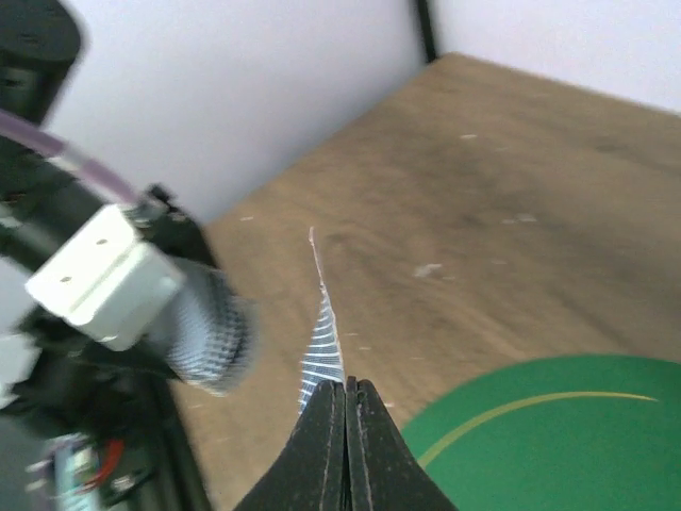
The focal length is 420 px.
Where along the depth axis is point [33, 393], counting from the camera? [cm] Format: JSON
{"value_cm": 39.3}
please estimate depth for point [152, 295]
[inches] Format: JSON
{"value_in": 6.8}
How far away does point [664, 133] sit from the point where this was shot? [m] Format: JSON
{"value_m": 0.499}
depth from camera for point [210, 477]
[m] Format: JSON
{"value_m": 0.433}
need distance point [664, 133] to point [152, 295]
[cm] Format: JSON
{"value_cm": 59.8}
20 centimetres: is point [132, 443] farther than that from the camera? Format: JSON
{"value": true}
